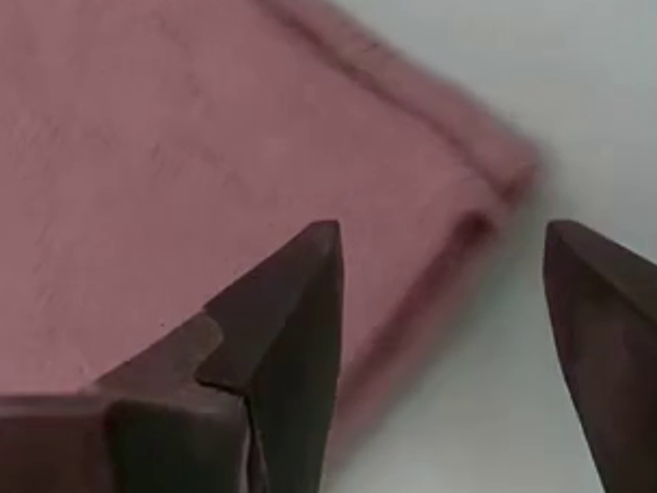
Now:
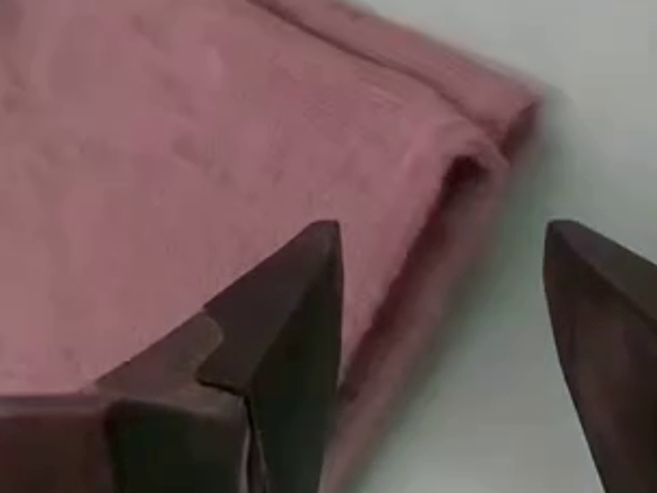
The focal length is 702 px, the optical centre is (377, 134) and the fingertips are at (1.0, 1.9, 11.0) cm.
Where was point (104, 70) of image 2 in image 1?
[110, 59]
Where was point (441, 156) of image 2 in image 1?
[447, 194]
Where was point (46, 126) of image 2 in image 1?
[49, 102]
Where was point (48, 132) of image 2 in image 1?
[51, 109]
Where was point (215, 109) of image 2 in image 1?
[228, 113]
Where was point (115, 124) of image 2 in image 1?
[117, 114]
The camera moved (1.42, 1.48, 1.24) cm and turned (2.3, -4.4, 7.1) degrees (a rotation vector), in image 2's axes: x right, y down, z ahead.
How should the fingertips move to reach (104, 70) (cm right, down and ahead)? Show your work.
In image 1: (110, 59)
Lens distortion: small
With the camera's turn undone = (110, 59) rotated by (-2.3, 4.4, -7.1) degrees = (165, 118)
Shift in x = 165 − 104 = 61 px
Pixels from centre = 165 − 377 = -212 px
Depth = (focal length × move right − pixels from centre × move ahead) / shift = (702 × 1.42 − (-212) × 1.24) / 61 = (996.84 − (-262.88)) / 61 = 1259.72 / 61 = 20.7 cm
Right of the camera = (x − centre x) × depth / focal length = (104 − 377) × 20.7 / 702 = -8.0 cm
Down from the camera = (y − centre y) × depth / focal length = (70 − 134) × 20.7 / 702 = -1.9 cm
Offset = (right, down, depth) − fingertips = (-8.0, -1.9, 20.7) − (1.0, 1.9, 11.0) = (-9.0, -3.8, 9.7) cm
Between the fingers? no
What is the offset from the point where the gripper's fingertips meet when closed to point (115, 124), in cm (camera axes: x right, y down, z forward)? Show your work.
In image 1: (117, 114)
Lens distortion: small
With the camera's turn undone = (117, 114) rotated by (-2.3, 4.4, -7.1) degrees = (178, 170)
Shift in x = 178 − 115 = 63 px
Pixels from centre = 178 − 377 = -199 px
Depth = (focal length × move right − pixels from centre × move ahead) / shift = (702 × 1.42 − (-199) × 1.24) / 63 = (996.84 − (-246.76)) / 63 = 1243.6 / 63 = 19.7 cm
Right of the camera = (x − centre x) × depth / focal length = (115 − 377) × 19.7 / 702 = -7.4 cm
Down from the camera = (y − centre y) × depth / focal length = (124 − 134) × 19.7 / 702 = -0.3 cm
Offset = (right, down, depth) − fingertips = (-7.4, -0.3, 19.7) − (1.0, 1.9, 11.0) = (-8.4, -2.2, 8.7) cm
Between the fingers? no
